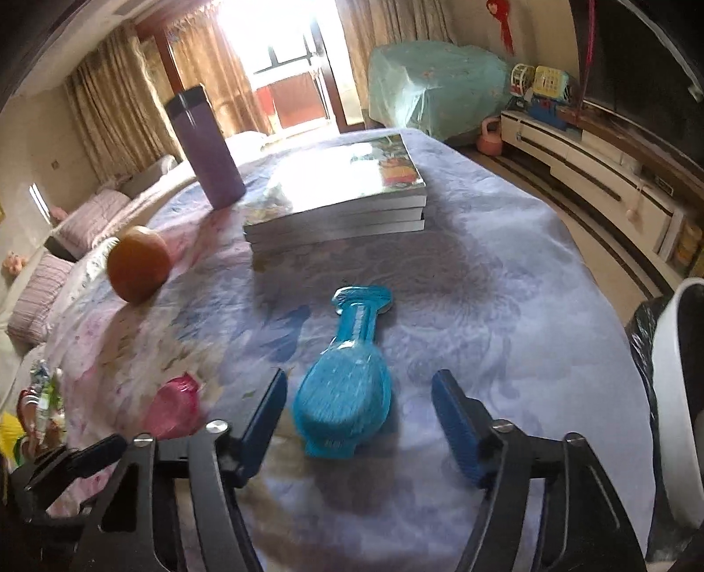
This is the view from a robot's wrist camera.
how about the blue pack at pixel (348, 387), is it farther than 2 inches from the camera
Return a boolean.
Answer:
True
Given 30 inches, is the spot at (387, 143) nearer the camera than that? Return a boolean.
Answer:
True
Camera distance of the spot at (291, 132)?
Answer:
116.2 inches
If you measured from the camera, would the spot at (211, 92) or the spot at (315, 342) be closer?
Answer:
The spot at (315, 342)
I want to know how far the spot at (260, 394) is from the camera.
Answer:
3.5 inches
